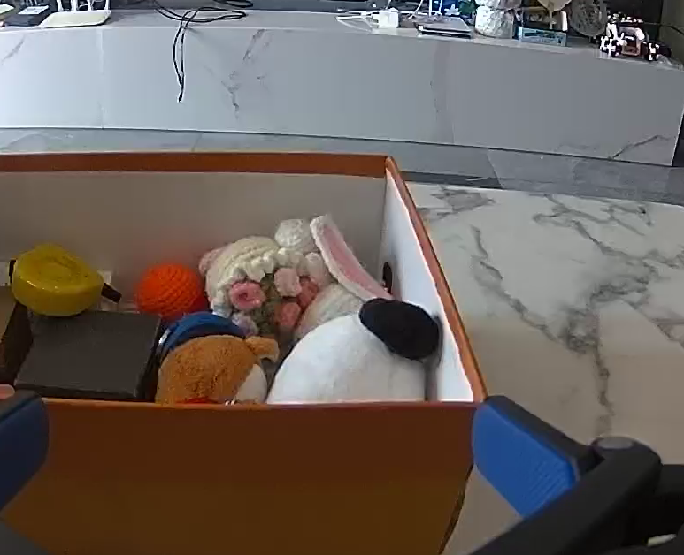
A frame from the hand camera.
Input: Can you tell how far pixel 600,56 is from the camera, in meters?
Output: 1.685
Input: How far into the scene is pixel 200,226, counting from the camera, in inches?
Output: 16.2
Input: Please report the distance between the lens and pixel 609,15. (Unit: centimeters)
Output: 180.1
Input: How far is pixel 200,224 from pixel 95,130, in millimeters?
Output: 1552
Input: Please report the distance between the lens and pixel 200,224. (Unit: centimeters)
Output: 41.0
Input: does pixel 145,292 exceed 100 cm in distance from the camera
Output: No
